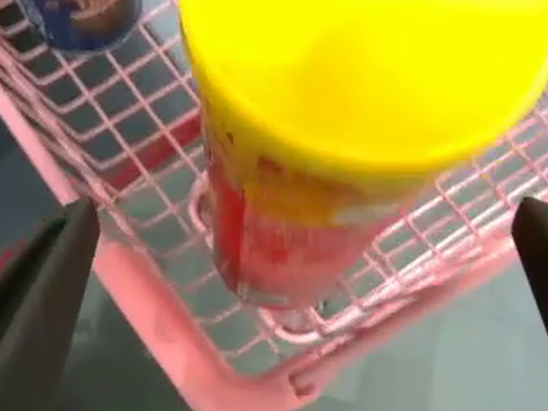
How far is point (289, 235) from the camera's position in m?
0.162

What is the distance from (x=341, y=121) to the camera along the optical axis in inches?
4.34

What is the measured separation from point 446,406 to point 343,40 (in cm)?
85.2

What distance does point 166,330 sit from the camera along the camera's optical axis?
0.190 metres

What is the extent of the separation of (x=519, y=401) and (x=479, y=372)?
0.070 m

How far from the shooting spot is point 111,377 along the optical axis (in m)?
0.902

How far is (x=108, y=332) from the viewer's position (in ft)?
2.991

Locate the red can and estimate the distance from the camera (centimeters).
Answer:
(365, 47), 11.3 centimeters

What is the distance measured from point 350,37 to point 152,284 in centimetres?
11.8

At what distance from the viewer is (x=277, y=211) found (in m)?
0.146

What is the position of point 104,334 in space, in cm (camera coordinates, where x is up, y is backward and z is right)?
(-20.8, -91.1, -27.0)

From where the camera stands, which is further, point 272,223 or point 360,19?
point 272,223

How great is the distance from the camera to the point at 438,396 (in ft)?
2.824

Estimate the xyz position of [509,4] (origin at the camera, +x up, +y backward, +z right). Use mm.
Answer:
(40, -120, 47)

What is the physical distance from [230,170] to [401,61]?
49mm

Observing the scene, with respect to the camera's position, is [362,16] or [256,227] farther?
[256,227]

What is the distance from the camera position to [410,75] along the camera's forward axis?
0.371 feet

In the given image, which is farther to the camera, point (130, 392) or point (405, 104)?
point (130, 392)
